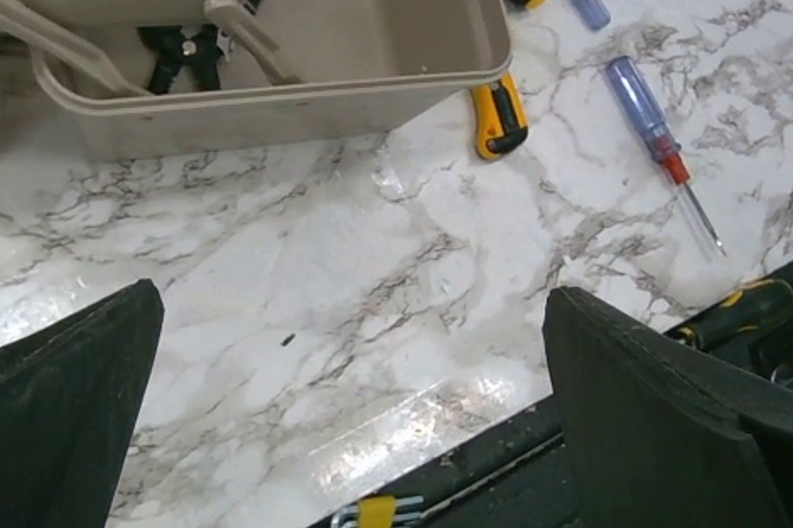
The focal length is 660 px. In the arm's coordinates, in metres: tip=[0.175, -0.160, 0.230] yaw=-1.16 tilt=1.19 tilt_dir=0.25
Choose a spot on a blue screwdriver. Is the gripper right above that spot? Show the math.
Blue screwdriver: pixel (631, 88)
Going straight down, the gripper lands at: (215, 364)
Offset right in the image ≈ 0.284 m
Offset up in the image ≈ 0.206 m
Image right, in the arm's axes = (cos(yaw), sin(yaw)) = (cos(-1.16), sin(-1.16)) = (0.399, -0.917)
Image up, in the arm's axes = (-sin(yaw), cos(yaw)) = (0.917, 0.399)
Move = offset right * image right + offset up * image up = 0.284 * (0.399, -0.917) + 0.206 * (0.917, 0.399) = (0.302, -0.178) m
Target = tip + move = (0.175, -0.160) + (0.302, -0.178) = (0.477, -0.338) m
Distance to move = sqrt(0.302^2 + (-0.178)^2) = 0.351 m
Lined up (within 0.02 m)? 0.351 >= 0.02, so no
